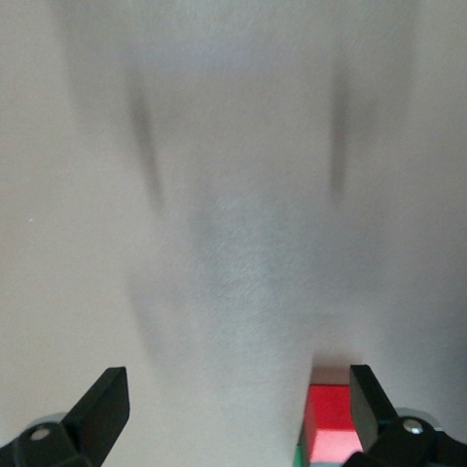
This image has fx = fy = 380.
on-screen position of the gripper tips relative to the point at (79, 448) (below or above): above
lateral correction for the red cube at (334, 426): right
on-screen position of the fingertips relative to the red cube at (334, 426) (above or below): above
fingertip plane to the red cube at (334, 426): 2.6 inches
